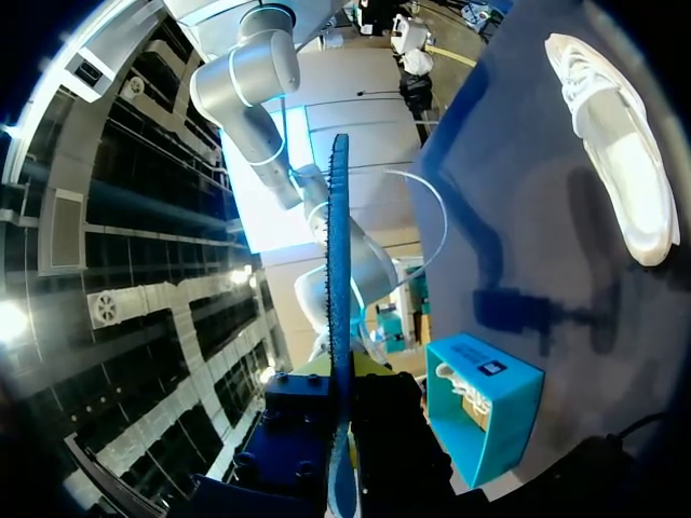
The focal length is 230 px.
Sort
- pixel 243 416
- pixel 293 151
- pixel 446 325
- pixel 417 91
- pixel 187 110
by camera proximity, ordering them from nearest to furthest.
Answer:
pixel 446 325, pixel 293 151, pixel 417 91, pixel 187 110, pixel 243 416

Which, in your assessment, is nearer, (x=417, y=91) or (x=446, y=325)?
(x=446, y=325)

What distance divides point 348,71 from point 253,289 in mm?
5712

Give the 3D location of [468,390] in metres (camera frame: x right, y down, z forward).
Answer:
(0.299, 0.302, 0.427)

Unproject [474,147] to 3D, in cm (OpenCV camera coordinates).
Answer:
(30.8, -27.5, 42.0)

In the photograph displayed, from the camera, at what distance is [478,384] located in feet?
1.096

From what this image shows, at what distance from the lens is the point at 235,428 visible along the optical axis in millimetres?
3980

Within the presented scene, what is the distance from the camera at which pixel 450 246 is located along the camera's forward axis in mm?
670

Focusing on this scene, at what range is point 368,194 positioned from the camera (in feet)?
6.901

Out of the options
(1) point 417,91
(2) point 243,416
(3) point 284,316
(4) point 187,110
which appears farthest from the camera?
(2) point 243,416

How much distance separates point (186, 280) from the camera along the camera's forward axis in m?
3.803

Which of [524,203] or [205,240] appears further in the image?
[205,240]

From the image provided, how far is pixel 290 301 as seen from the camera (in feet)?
7.772

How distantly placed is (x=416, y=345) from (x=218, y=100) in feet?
6.647

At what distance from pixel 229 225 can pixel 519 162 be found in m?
6.105

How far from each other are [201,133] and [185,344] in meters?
4.837

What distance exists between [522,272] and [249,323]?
6.290 m

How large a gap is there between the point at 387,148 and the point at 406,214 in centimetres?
68.9

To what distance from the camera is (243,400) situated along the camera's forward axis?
182.16 inches

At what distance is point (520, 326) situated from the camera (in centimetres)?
36.0

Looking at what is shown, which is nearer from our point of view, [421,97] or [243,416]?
[421,97]

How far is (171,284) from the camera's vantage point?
3.400 m

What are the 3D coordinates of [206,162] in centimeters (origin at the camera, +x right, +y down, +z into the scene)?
(-334.5, -249.6, 446.4)
